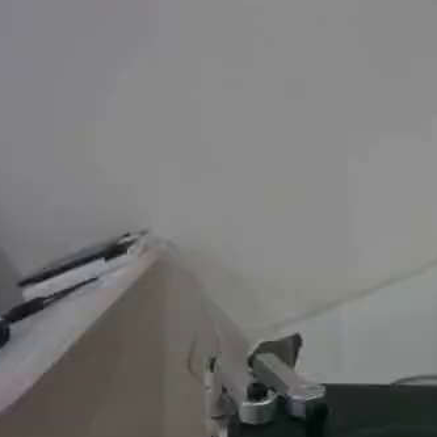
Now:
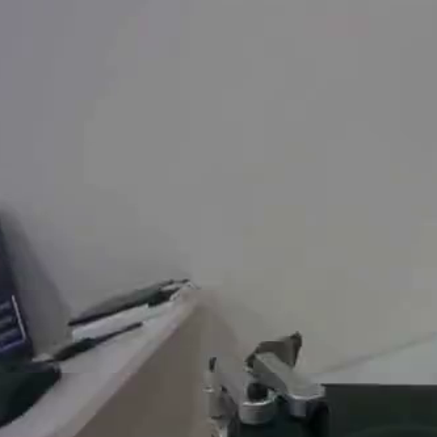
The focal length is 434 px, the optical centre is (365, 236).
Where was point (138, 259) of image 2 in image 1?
[88, 212]
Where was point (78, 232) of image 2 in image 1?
[16, 187]
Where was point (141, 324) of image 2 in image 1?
[96, 279]
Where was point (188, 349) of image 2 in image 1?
[153, 304]
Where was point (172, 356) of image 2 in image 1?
[137, 312]
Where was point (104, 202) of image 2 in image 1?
[41, 152]
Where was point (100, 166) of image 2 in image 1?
[31, 110]
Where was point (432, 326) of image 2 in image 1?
[405, 264]
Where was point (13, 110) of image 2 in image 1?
out of view
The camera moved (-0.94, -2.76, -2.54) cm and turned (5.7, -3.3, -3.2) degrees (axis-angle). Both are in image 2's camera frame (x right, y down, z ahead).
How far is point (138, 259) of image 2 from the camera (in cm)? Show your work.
Match in image 1: (88, 212)
Lens distortion: small
With the camera's turn undone = (88, 212) rotated by (-5.7, 3.3, 3.2) degrees = (123, 241)
Disparity in y = 241 - 259 = -18 px
Pixels from centre = 241 - 236 = 5 px
Depth = (focal length · move down - pixels from centre · move ahead) / disparity = (434 · (-2.76) - 5 · (-2.54)) / (-18) = (-1197.84 - (-12.7)) / (-18) = -1185.14 / (-18) = 65.8 cm
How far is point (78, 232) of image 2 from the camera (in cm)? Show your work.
Match in image 1: (16, 187)
Lens distortion: too large to triangulate
Depth by eye ≈ 65.9 cm
